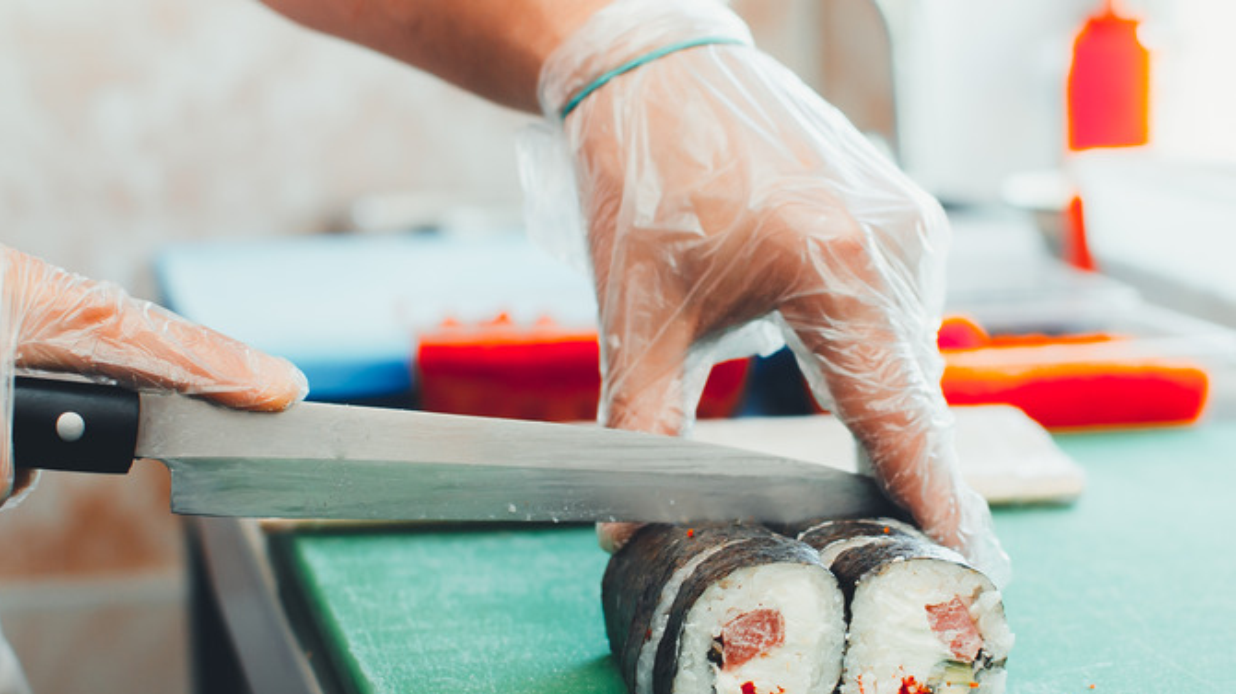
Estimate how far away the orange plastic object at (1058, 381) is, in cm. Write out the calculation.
Endpoints: (944, 367), (1208, 398)
True size ~ 9.9 cm
Size in pixels = sqrt((1208 - 944)**2 + (398 - 367)**2) = 266 px
Focal length ~ 2610 px
Depth = focal length * true size / size in pixels = 2610 * 9.9 / 266 = 97.1 cm
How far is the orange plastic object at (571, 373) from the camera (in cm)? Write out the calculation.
Endpoints: (414, 359), (745, 384)
True size ~ 11.9 cm
Size in pixels = sqrt((745 - 414)**2 + (384 - 359)**2) = 332 px
Depth = focal length * true size / size in pixels = 2610 * 11.9 / 332 = 93.6 cm
